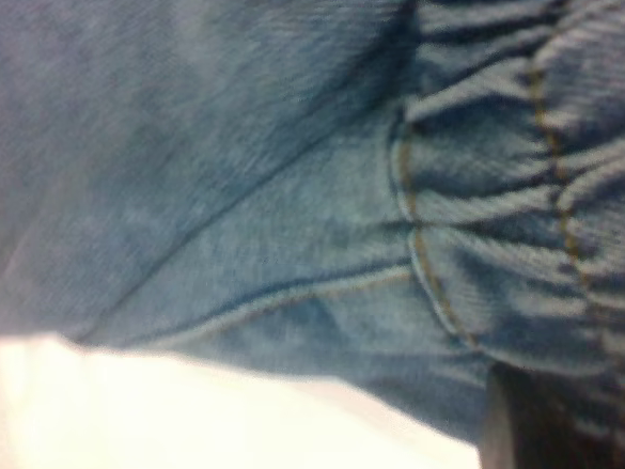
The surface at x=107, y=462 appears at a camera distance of 0.301m.
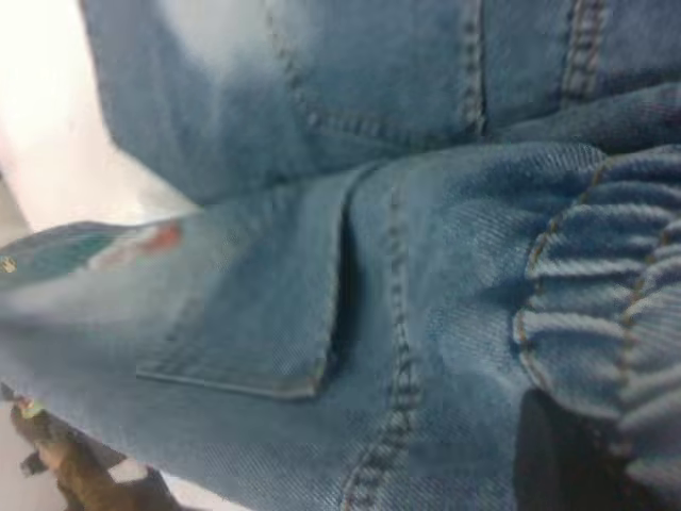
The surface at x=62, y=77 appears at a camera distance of 0.588m.
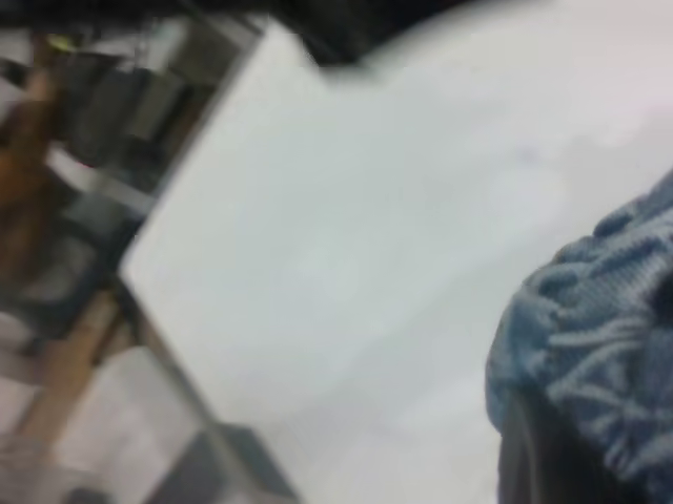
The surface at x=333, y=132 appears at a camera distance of 0.663m.
